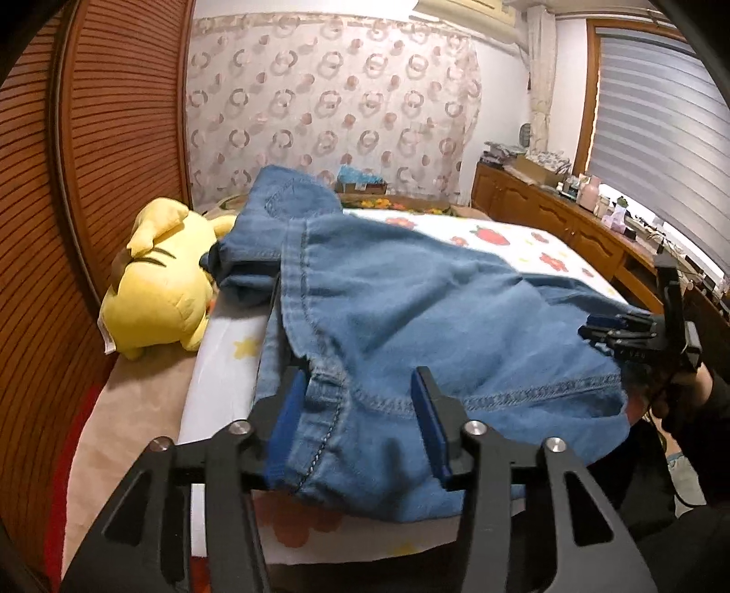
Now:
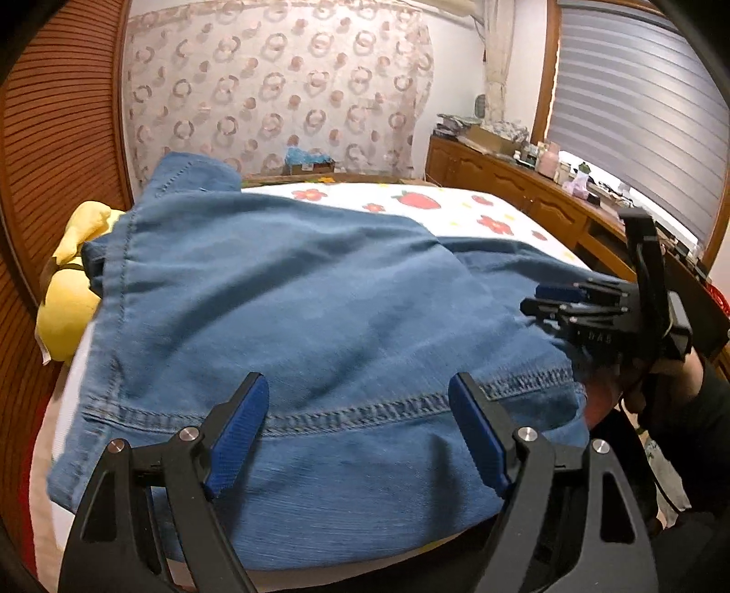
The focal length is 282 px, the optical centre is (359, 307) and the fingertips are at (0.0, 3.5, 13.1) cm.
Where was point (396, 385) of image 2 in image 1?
[522, 379]
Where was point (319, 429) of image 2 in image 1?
[483, 408]
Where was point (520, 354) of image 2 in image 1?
[590, 362]
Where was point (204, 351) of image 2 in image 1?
[397, 351]
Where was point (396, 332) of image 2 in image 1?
[515, 343]
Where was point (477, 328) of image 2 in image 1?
[562, 344]
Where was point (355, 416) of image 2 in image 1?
[502, 399]
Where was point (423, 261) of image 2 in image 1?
[520, 293]
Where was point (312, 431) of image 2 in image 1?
[479, 409]
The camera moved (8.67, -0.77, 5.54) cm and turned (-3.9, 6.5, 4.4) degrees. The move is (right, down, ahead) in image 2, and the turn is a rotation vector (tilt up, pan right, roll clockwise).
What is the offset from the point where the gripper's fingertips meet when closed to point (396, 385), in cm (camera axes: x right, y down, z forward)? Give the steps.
Same point in image 1: (522, 379)
Lens distortion: too large to triangulate
Depth by eye ~ 14.5 cm
Right of the camera ~ 2.0 cm
Down from the camera ~ 4.2 cm
From the fingertips = (right, down, depth) - fingertips = (2.0, 4.2, 14.5) - (0.0, 3.5, 13.1) = (2.0, 0.7, 1.4) cm
Is that point where the fingertips would close? maybe
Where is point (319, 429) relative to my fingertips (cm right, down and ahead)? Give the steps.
Same point in image 1: (483, 408)
Lens distortion: too large to triangulate
Depth by eye ~ 12.4 cm
Right of the camera ~ -1.9 cm
Down from the camera ~ 5.8 cm
From the fingertips = (right, down, depth) - fingertips = (-1.9, 5.8, 12.4) - (0.0, 3.5, 13.1) = (-1.9, 2.3, -0.7) cm
Is that point where the fingertips would close? no
